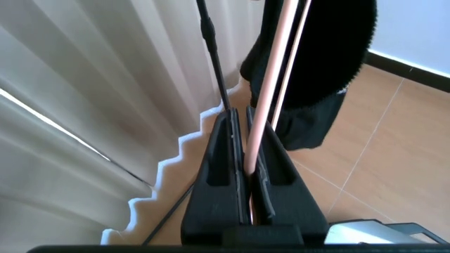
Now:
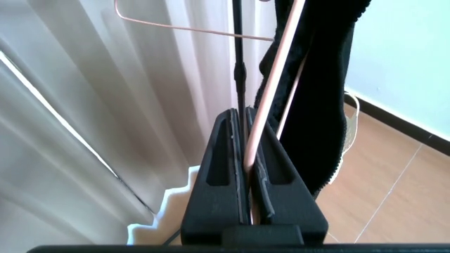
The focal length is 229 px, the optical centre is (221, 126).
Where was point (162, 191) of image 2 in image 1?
[155, 164]
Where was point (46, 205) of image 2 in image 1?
[41, 196]
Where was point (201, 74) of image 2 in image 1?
[171, 39]
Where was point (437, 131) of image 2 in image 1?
[417, 63]
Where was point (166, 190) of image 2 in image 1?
[159, 163]
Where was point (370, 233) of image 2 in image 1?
[359, 170]
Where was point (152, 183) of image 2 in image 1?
[144, 158]
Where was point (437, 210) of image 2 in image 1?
[419, 139]
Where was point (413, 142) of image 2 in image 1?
[395, 78]
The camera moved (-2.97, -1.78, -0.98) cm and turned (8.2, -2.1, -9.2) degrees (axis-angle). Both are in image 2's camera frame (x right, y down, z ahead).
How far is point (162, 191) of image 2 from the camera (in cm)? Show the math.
Same point in image 1: (155, 164)
Lens distortion: small
Without the rotation = (155, 164) rotated by (-8.2, 2.1, 9.2) degrees = (154, 187)
Shift in x = 154 - 162 = -8 px, too small to triangulate
Estimated depth ≈ 115.8 cm
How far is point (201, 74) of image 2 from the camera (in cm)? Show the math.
Same point in image 1: (171, 39)
Lens distortion: small
Without the rotation = (171, 39) rotated by (-8.2, 2.1, 9.2) degrees = (193, 69)
Shift in x = 193 - 201 = -8 px, too small to triangulate
Estimated depth ≈ 86.2 cm
